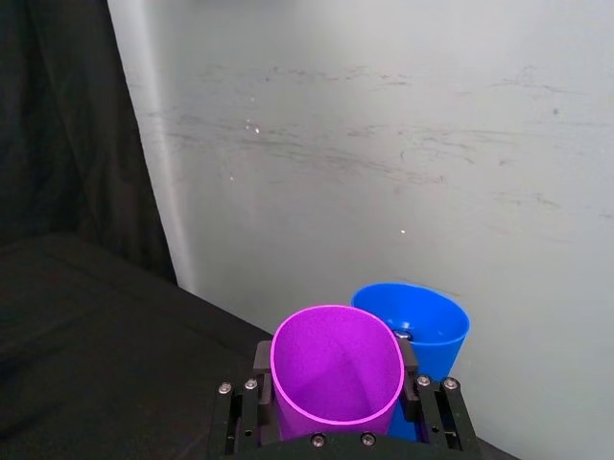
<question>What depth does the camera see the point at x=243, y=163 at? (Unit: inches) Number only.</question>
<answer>31.5</answer>
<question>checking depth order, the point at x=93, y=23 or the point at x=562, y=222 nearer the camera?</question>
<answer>point at x=562, y=222</answer>
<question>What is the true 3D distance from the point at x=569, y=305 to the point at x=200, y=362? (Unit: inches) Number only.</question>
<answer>19.6</answer>
